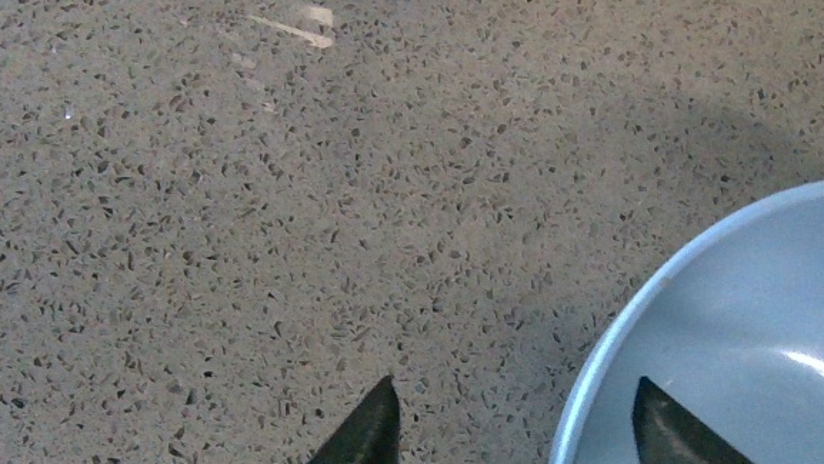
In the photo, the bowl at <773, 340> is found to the right of the gripper.
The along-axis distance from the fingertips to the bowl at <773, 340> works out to 3.4 cm.
